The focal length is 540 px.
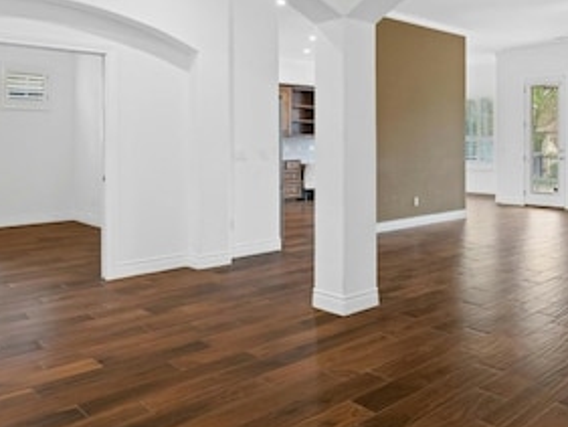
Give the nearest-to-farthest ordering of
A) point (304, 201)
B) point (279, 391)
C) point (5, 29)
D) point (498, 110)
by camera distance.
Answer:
point (279, 391)
point (5, 29)
point (498, 110)
point (304, 201)

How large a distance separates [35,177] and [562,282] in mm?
7955

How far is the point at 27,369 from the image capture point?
11.4 feet

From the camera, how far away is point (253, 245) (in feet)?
20.9

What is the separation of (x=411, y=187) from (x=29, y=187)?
5.92 metres

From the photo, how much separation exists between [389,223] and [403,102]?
180 cm

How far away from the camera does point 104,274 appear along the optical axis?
5.53 meters

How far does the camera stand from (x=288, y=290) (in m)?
4.78

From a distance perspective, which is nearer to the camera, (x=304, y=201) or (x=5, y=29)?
(x=5, y=29)

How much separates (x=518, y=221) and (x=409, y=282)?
4.12m

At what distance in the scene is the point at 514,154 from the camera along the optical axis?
978 cm

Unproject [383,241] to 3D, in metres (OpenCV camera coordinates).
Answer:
(1.30, 0.34, 6.80)

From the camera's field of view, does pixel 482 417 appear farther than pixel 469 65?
No

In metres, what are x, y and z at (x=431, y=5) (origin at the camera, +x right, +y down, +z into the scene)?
(1.94, -2.73, 6.54)

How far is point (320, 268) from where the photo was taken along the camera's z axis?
417 cm

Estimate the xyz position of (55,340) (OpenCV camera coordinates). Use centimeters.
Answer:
(-141, 79, 392)

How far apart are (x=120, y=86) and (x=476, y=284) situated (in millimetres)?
3817

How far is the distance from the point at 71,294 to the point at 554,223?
6451 millimetres

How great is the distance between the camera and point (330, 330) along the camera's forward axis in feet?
12.2

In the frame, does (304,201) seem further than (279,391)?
Yes

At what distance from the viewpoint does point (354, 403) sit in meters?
2.69

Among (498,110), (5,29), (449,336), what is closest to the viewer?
(449,336)

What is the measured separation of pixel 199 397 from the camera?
2.93 metres
